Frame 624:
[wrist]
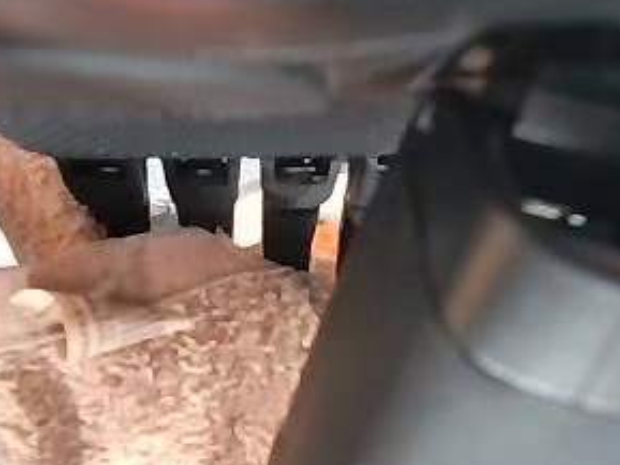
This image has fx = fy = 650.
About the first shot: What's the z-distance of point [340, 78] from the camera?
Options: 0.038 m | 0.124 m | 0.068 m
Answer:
0.068 m
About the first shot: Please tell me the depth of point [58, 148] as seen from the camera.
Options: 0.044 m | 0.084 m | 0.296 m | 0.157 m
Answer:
0.084 m
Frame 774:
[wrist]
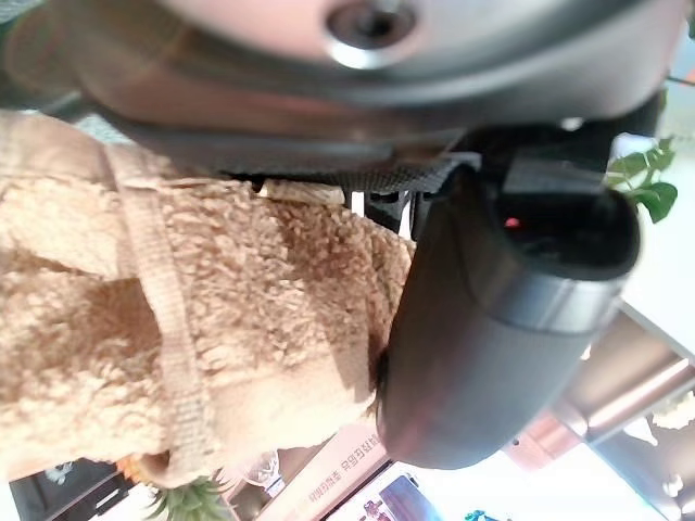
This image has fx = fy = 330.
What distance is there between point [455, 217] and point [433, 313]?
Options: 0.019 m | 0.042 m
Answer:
0.019 m
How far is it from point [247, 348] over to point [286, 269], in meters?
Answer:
0.019 m.
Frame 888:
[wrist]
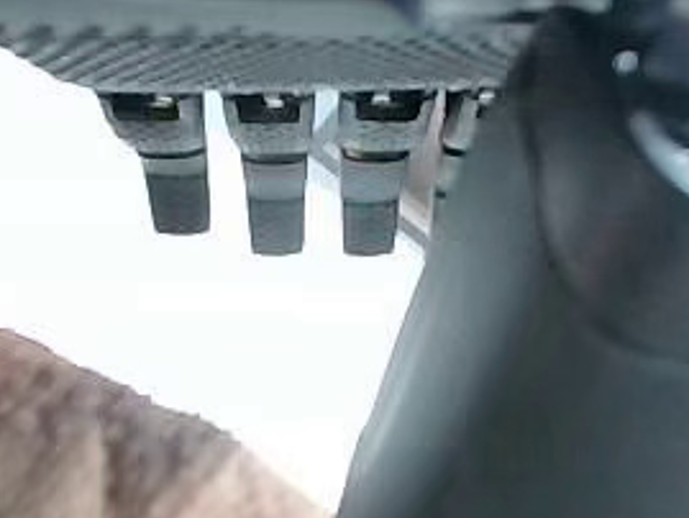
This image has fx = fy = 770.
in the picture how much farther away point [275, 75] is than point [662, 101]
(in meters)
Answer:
0.026 m.
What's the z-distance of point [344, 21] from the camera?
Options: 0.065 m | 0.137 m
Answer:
0.065 m
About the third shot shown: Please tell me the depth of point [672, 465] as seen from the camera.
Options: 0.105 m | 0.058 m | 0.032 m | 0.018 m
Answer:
0.058 m
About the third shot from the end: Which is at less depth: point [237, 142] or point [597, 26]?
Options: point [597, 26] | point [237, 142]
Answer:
point [597, 26]
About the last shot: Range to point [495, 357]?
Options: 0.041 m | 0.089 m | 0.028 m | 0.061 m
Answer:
0.061 m
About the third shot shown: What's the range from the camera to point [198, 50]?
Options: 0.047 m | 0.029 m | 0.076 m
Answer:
0.076 m
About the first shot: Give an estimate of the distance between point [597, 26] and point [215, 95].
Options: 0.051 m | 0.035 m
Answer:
0.035 m
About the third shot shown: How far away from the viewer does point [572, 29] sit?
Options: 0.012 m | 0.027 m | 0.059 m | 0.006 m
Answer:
0.059 m
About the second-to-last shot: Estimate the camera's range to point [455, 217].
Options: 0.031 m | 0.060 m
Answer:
0.060 m
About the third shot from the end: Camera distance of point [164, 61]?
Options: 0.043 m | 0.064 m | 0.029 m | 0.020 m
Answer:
0.064 m
